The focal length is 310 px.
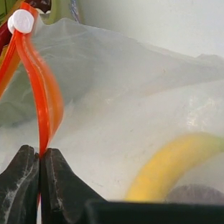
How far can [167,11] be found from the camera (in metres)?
0.51

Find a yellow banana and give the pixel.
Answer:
(173, 161)

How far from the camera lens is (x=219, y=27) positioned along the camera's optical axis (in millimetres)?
464

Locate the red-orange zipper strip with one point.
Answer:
(39, 100)

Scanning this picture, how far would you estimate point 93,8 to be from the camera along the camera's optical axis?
22.38 inches

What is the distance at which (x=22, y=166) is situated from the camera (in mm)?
112

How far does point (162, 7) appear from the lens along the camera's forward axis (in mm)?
512

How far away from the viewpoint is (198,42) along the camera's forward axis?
1.535ft

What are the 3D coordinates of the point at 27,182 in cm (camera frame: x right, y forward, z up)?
(-2.8, 9.8, -2.3)

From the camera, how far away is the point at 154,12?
51.4 centimetres

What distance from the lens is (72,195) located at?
0.09 meters

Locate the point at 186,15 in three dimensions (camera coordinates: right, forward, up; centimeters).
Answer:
(10.6, 49.0, 14.2)

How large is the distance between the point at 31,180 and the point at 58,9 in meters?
0.30

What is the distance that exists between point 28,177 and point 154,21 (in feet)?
1.46
